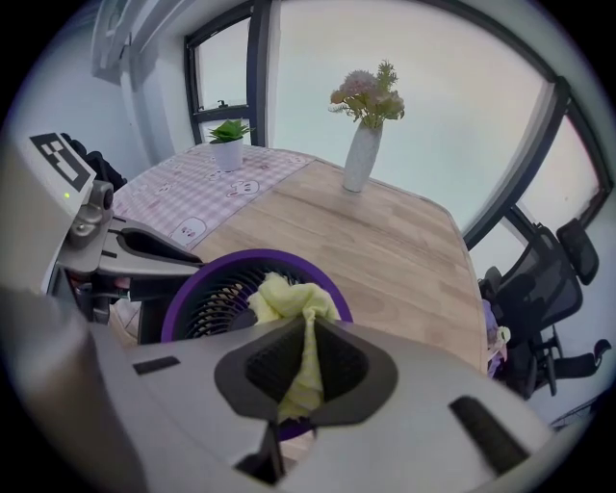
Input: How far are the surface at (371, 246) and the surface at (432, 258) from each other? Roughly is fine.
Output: ~16 cm
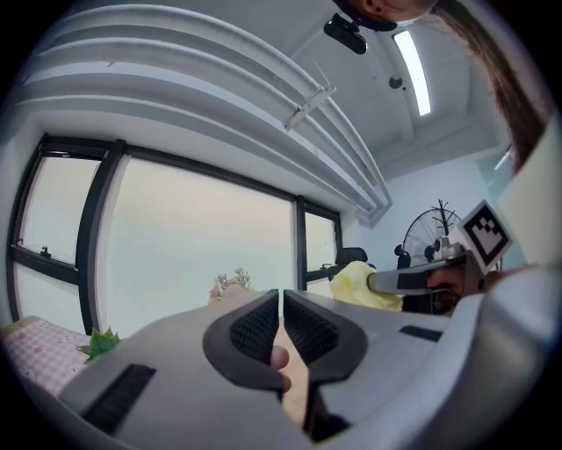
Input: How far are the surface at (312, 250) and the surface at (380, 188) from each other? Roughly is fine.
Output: ~140 cm
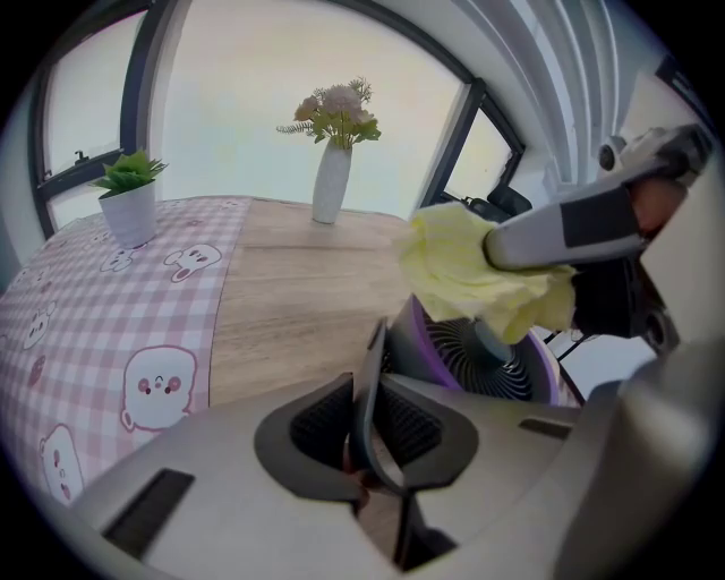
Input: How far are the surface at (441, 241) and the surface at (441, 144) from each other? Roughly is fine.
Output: ~132 cm
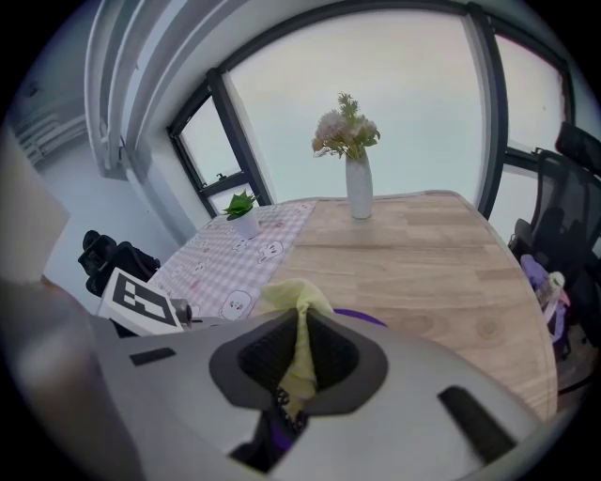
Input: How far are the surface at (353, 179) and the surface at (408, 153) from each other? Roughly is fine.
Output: ~67 cm
